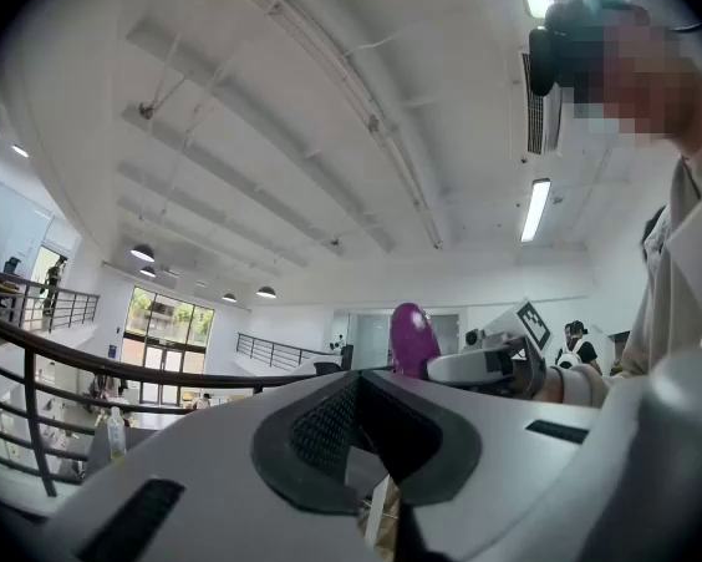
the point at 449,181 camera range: 7 ft
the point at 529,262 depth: 9 ft
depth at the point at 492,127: 5 ft
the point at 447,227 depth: 10 ft
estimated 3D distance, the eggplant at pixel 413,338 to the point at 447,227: 11 ft
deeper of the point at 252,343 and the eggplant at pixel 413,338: the point at 252,343
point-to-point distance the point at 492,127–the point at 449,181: 3 ft
